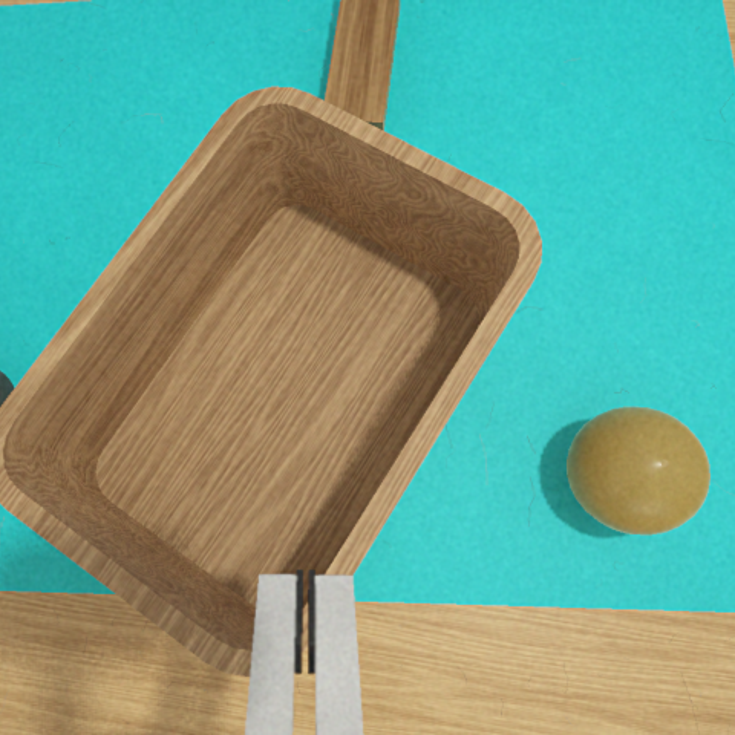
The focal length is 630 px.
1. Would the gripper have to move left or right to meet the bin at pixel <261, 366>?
The answer is left.
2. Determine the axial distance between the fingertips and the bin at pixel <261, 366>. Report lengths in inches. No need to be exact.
The bin at pixel <261, 366> is 6 inches ahead.
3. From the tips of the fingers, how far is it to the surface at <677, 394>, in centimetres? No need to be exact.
23 centimetres from the fingertips.
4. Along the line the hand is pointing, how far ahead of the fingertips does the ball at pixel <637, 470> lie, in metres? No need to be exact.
I'd say 0.08 metres.
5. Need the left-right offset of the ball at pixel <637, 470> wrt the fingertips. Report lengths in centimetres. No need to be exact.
I'd say 12 centimetres right.
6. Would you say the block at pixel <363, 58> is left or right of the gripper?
Right for the block at pixel <363, 58>.
